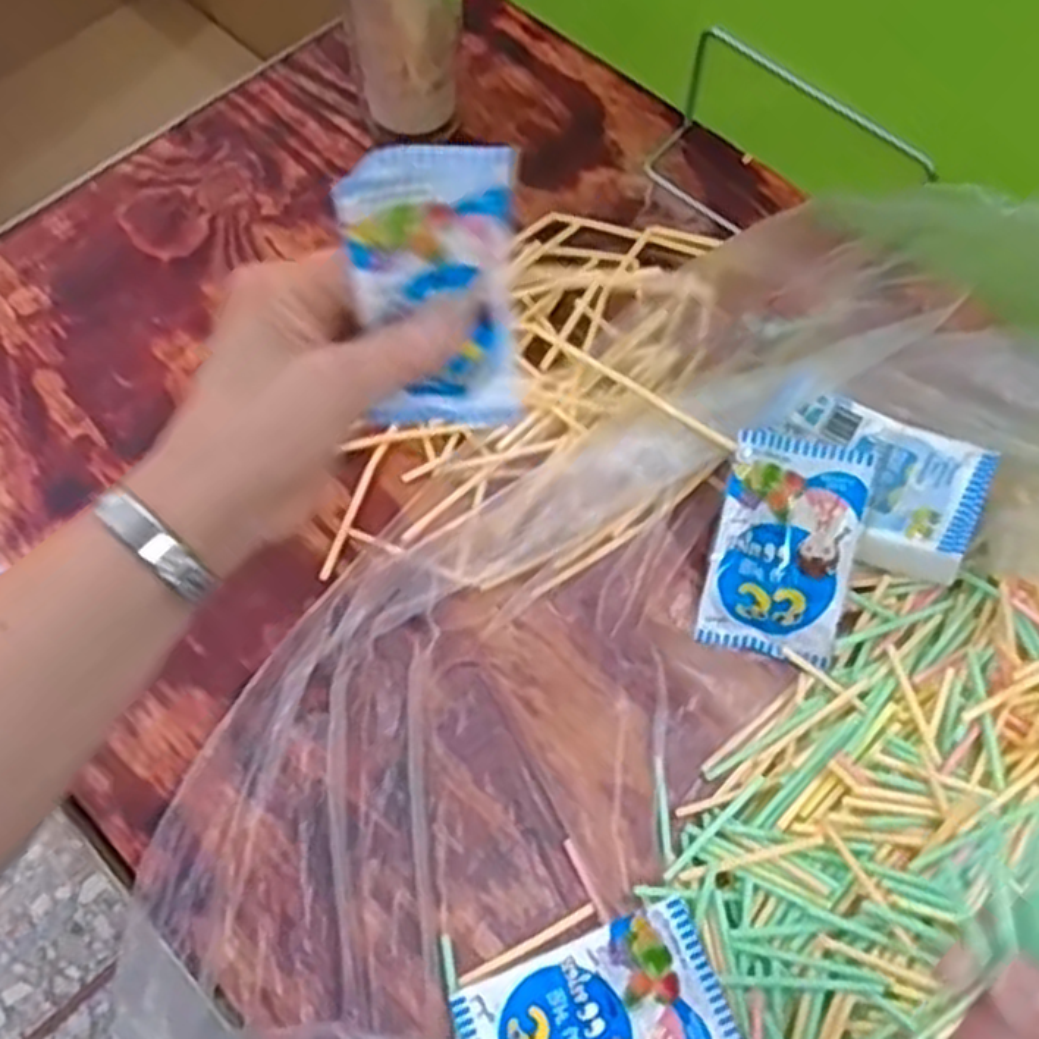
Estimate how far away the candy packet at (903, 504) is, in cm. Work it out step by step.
Opposite edges: (783, 424), (988, 497)
Real size ≈ 10.5 cm
Size in pixels = √((988 - 783)² + (497 - 424)²) = 218 px
Focal length ≈ 1040 px
Depth = focal length × real size / size in pixels = 1040 × 10.5 / 218 = 50.1 cm
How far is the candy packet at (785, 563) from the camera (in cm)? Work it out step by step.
Opposite edges: (812, 439), (762, 655)
Real size ≈ 10.5 cm
Size in pixels = √((812 - 762)² + (655 - 439)²) = 222 px
Depth = focal length × real size / size in pixels = 1040 × 10.5 / 222 = 49.2 cm
